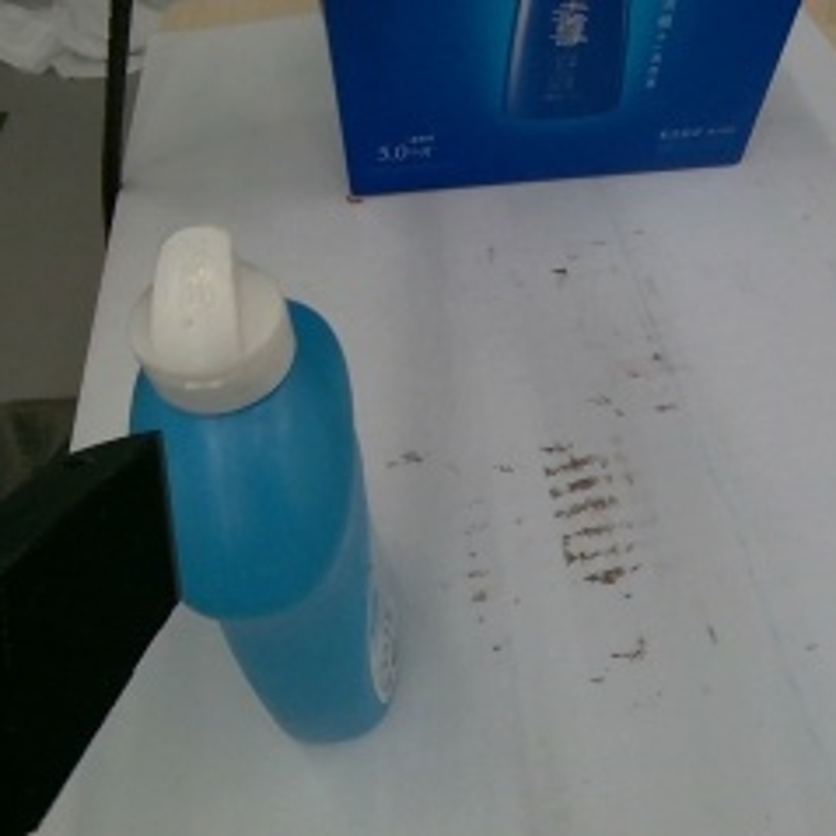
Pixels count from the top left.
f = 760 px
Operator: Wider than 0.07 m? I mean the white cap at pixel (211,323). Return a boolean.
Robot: False
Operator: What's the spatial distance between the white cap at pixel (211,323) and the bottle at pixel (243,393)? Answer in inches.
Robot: 0.6
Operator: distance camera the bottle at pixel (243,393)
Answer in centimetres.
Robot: 16.2
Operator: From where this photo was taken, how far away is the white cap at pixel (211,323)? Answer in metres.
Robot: 0.156
